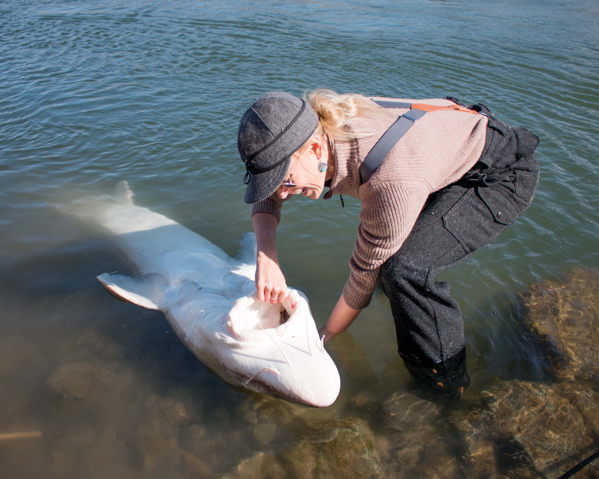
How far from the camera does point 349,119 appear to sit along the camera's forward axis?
213 centimetres

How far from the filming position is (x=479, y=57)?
895cm

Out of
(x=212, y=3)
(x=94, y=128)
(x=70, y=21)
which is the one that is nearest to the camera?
(x=94, y=128)

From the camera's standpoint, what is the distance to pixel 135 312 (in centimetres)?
353

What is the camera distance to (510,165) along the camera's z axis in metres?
2.51

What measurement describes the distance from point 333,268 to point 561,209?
9.44 ft

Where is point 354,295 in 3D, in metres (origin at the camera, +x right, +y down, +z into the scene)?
(0.38, 0.38, 2.60)

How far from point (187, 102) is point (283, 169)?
5.99m

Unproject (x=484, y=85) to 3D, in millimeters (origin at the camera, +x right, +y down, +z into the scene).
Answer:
(3617, -3015, 7465)

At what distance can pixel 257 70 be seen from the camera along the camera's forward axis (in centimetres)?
837

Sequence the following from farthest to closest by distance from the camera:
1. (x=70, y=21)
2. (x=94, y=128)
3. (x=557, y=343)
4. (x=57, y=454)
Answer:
(x=70, y=21)
(x=94, y=128)
(x=557, y=343)
(x=57, y=454)

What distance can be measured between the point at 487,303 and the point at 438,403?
1239 mm

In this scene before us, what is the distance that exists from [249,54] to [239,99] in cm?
262

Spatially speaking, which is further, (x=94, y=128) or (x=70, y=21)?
(x=70, y=21)

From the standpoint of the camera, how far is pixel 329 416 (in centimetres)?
267

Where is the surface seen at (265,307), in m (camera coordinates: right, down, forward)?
(-0.23, 0.45, 2.53)

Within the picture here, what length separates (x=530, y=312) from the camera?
3377mm

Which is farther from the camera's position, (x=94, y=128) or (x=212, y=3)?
(x=212, y=3)

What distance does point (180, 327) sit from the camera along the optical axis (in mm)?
3098

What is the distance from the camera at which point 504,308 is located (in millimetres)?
3426

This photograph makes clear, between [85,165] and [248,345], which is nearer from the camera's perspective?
[248,345]

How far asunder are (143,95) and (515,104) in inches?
272

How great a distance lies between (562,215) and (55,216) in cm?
612
